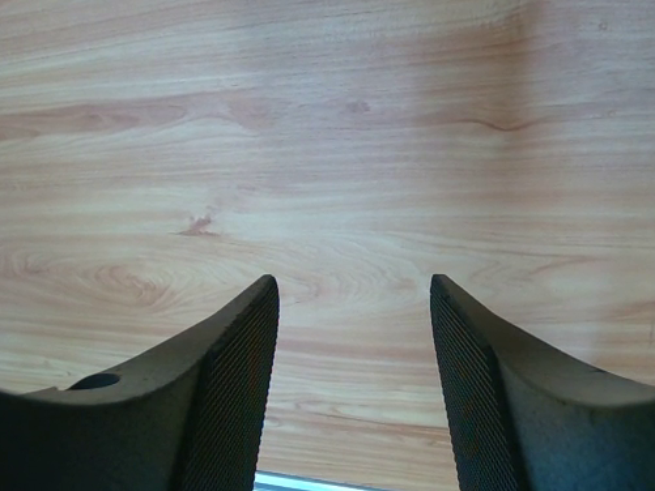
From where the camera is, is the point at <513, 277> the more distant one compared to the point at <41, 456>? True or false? true
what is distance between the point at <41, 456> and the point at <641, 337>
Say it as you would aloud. twenty-four centimetres
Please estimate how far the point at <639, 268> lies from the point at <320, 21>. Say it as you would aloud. seventeen centimetres
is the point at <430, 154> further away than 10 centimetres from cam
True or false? true
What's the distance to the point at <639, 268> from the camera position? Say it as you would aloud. twenty centimetres
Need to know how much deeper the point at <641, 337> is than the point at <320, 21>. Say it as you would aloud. three centimetres
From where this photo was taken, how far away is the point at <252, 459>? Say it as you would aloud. twelve centimetres
